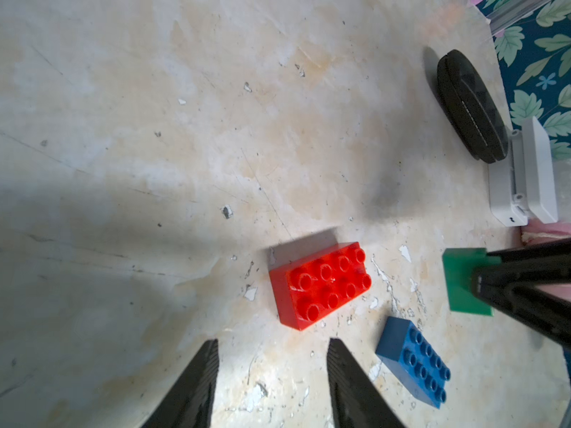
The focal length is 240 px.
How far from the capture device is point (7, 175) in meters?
0.091

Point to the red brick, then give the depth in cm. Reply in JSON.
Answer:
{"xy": [319, 286], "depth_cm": 14.0}

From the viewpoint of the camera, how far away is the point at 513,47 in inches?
22.86

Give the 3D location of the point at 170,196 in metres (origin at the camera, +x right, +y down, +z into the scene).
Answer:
(-0.060, -0.009, 0.123)

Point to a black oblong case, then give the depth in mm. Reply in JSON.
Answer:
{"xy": [471, 107], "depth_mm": 312}

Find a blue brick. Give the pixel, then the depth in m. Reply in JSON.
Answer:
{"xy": [414, 364], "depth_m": 0.174}

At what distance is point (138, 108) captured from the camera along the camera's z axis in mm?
121

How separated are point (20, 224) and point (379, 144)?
25.1cm

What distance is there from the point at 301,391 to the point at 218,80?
7.37 inches

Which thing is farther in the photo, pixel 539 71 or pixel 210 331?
pixel 539 71

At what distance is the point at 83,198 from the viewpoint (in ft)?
0.337

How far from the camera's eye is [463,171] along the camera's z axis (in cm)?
33.7

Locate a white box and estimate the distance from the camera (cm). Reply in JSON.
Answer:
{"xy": [524, 177], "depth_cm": 36.5}

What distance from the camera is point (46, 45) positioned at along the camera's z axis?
10.4 centimetres

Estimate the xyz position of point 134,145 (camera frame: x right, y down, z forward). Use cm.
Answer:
(-7.6, -3.2, 11.7)

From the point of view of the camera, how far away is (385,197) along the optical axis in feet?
0.739

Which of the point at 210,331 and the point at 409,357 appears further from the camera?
the point at 409,357

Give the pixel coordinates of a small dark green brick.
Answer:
[460,282]

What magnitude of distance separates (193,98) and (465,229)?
1.104 ft

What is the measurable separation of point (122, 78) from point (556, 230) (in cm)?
58.5

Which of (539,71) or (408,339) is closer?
(408,339)

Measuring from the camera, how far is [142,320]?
0.107 metres
